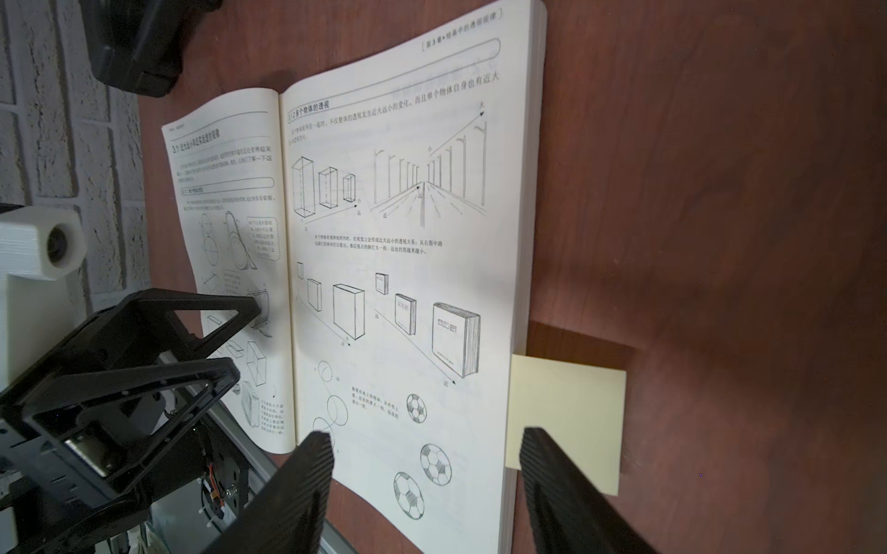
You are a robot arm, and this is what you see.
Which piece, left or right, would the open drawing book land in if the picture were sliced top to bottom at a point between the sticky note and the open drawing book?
left
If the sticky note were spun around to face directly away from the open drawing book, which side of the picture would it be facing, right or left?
right
